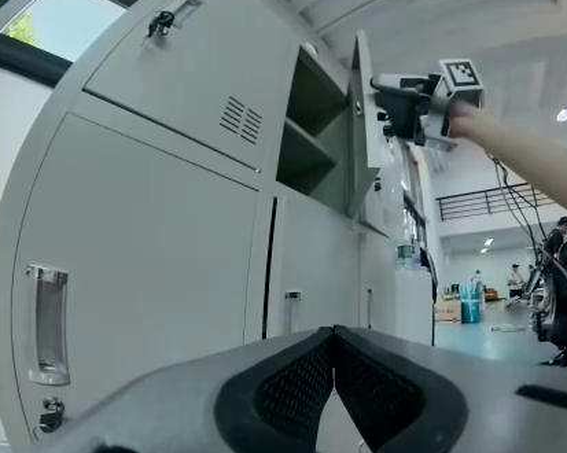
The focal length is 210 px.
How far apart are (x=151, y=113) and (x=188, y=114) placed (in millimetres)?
48

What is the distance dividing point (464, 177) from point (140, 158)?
7182 millimetres

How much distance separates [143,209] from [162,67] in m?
0.19

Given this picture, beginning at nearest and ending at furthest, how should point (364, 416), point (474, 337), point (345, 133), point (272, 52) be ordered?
point (364, 416), point (272, 52), point (345, 133), point (474, 337)

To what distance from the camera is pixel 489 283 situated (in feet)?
13.51

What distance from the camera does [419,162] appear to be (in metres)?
5.25

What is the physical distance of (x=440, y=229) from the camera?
16.219 feet

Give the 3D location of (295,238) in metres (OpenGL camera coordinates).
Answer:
(0.021, -0.020, -0.355)

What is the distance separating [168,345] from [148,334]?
0.081ft

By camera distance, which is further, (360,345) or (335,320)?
(335,320)

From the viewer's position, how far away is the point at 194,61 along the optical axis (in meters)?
0.26

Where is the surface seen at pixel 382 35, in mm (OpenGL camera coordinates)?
(653, 1430, -1082)

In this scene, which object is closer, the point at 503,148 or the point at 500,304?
the point at 503,148

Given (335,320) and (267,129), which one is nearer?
(267,129)

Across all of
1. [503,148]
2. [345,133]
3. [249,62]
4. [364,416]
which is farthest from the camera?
[345,133]

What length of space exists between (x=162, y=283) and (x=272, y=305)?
0.504 feet

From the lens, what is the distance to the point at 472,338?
202.1 cm

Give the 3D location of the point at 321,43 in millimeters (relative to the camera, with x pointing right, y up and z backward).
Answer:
(226, 1386, -1246)

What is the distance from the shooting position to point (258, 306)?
0.947ft

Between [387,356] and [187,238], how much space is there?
0.23m

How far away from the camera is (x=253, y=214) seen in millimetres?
308

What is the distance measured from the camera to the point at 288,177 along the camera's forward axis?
743 millimetres

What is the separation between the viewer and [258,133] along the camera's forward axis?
0.33 meters
